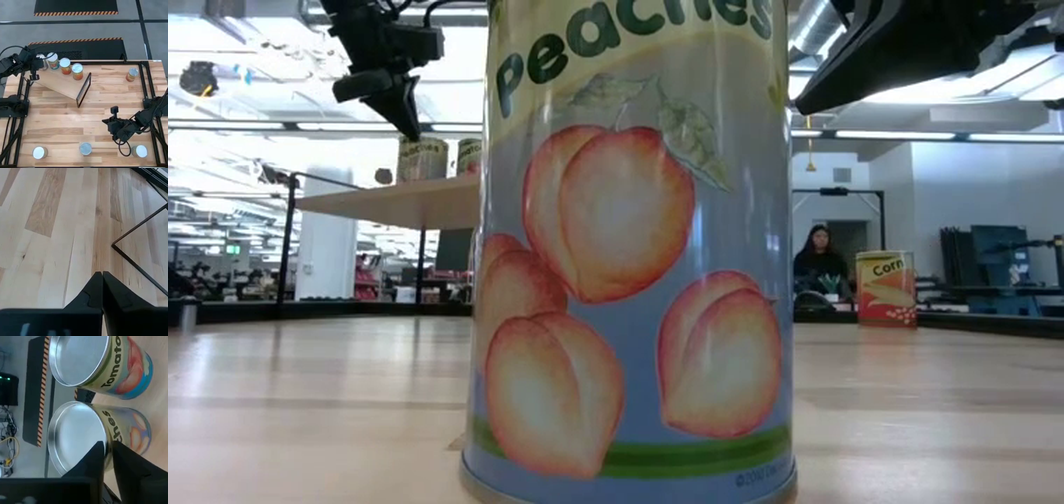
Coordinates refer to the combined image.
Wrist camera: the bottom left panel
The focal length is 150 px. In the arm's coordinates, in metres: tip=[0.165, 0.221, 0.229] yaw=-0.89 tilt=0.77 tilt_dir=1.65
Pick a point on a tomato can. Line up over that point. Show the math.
Tomato can: pixel (96, 361)
Going straight down, the gripper lands at: (138, 442)
Gap right in the image ≈ -0.007 m
Gap up in the image ≈ 0.065 m
Image right, in the arm's axes = (cos(yaw), sin(yaw)) = (cos(-0.89), sin(-0.89)) = (0.629, -0.777)
Image up, in the arm's axes = (-sin(yaw), cos(yaw)) = (0.777, 0.629)
Move = gap right × image right + gap up × image up = -0.007 × (0.629, -0.777) + 0.065 × (0.777, 0.629) = (0.046, 0.046) m
Target = tip + move = (0.165, 0.221) + (0.046, 0.046) = (0.211, 0.267) m
Distance to move = √(0.046² + 0.046²) = 0.065 m
Lined up before moving (within 0.02 m)? 0.065 ≥ 0.02, so no
